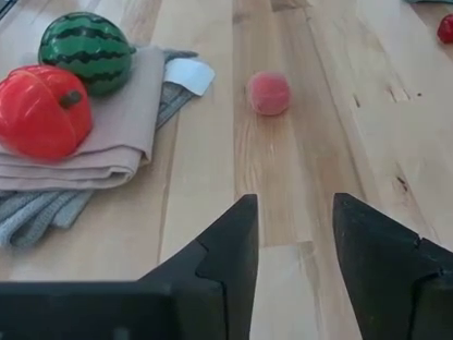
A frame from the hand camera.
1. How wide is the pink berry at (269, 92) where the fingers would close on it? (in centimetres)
3 cm
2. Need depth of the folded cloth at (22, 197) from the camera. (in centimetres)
22 cm
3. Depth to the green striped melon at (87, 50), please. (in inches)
9 in
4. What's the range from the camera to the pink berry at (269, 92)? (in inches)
10 in
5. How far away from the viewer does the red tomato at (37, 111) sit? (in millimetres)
203 mm
